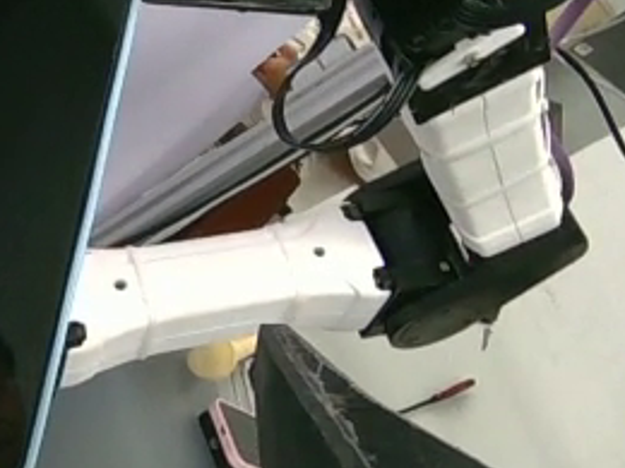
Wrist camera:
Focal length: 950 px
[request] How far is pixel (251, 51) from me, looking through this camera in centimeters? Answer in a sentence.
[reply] The depth of pixel (251, 51) is 81.5 cm.
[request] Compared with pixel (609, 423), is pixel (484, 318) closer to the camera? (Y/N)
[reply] Y.
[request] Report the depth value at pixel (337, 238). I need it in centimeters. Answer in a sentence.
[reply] Judging by eye, pixel (337, 238) is 55.1 cm from the camera.
